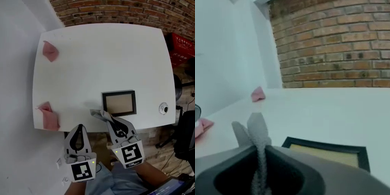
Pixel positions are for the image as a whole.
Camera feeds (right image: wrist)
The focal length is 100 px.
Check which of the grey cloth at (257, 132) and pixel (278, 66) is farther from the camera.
pixel (278, 66)
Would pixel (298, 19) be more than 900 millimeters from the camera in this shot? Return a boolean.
false
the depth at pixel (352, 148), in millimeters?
172 millimeters
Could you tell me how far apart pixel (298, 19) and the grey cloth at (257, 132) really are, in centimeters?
81.4 centimeters
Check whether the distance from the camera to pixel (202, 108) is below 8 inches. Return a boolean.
false
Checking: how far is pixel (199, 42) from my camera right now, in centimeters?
35.9 centimeters
